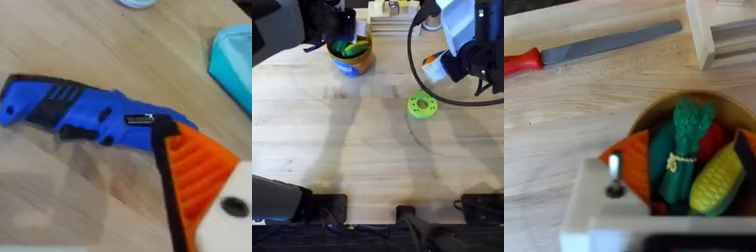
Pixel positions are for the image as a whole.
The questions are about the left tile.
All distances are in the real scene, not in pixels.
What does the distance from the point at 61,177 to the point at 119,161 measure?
0.213 feet

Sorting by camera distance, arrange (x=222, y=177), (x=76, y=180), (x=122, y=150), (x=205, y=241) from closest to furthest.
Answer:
1. (x=205, y=241)
2. (x=222, y=177)
3. (x=76, y=180)
4. (x=122, y=150)

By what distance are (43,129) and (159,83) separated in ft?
0.490

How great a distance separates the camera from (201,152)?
157 millimetres

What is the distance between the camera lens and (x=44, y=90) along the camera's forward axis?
0.926ft

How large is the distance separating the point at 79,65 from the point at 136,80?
0.069 m

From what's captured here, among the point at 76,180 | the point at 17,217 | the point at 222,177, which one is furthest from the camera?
the point at 76,180

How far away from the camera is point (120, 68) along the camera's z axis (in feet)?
1.265

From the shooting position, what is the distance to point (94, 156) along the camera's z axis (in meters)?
0.351

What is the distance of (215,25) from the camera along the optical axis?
480 millimetres

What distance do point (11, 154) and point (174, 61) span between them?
221mm

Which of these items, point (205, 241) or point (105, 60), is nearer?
point (205, 241)

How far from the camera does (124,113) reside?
0.306m

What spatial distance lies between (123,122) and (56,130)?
0.184 feet

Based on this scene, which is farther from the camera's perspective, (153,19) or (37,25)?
(153,19)

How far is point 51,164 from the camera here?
32.4cm

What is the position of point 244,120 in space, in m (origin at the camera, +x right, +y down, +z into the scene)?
(0.143, -0.007, 0.479)

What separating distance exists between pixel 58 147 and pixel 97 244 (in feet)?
0.313

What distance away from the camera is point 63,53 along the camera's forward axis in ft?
1.147

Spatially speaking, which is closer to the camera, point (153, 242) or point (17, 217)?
point (17, 217)

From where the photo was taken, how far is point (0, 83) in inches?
12.13

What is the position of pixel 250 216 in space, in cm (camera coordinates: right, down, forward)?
(3.7, 2.8, 12.2)

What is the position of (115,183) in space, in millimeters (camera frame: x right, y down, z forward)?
(-11, 56, 360)
